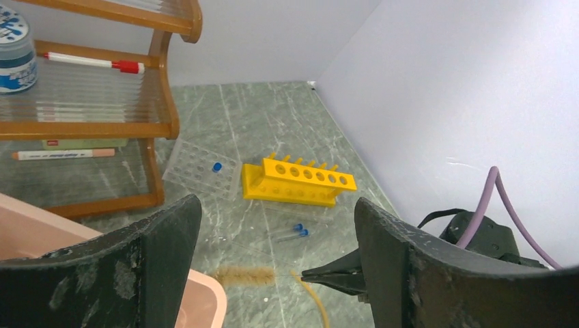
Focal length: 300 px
Q1. Please find the distance between the brown brush at (232, 276) and the gripper's fingertips.
A1. I estimate 15.8 inches.

